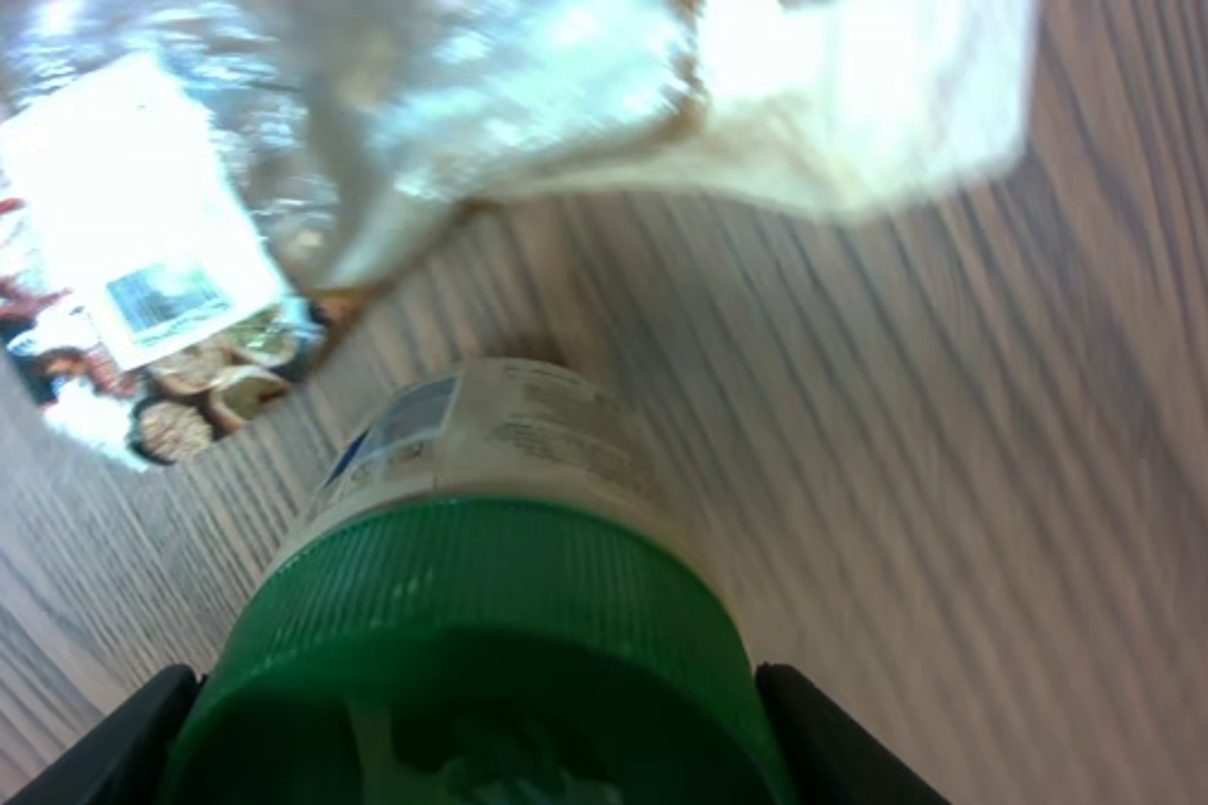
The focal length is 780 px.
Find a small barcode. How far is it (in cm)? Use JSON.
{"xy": [165, 297], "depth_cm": 15.1}
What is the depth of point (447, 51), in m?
0.143
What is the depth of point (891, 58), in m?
0.143
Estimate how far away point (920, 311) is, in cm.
18.0
